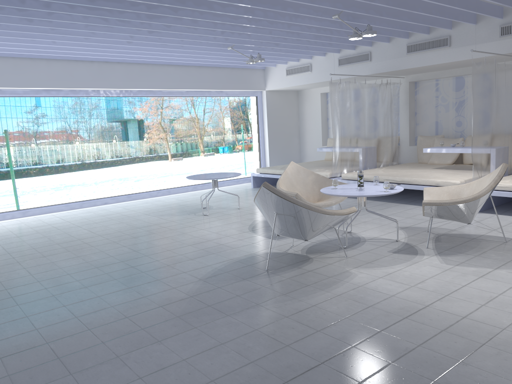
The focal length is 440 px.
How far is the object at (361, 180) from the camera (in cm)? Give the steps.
Opposite edges: (360, 169), (360, 188)
True span ≈ 18.8 cm
Apparent span = 188 - 169 = 19 px
Distance from the camera = focal length · true span / apparent span = 440 · 18.8 / 19 = 435.4 cm
